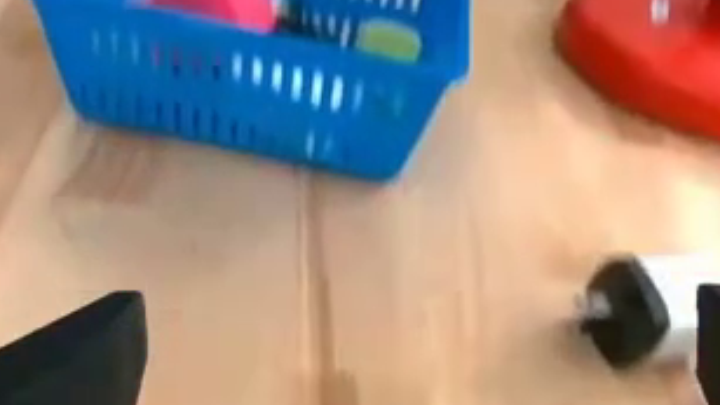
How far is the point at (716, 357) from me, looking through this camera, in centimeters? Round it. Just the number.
10
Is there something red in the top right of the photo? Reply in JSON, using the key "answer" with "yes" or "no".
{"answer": "yes"}
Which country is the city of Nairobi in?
Nairobi is in Kenya.
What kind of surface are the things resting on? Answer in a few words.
A light wooden surface
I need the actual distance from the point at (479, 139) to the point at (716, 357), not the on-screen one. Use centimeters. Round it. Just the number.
23
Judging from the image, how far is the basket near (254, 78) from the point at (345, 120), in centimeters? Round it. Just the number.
3
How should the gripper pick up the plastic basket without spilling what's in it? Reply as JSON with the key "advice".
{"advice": "Grip the rim firmly, keep it level and lift slowly so the contents don't tip out."}
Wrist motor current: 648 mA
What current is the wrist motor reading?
The wrist motor current is 648 mA.
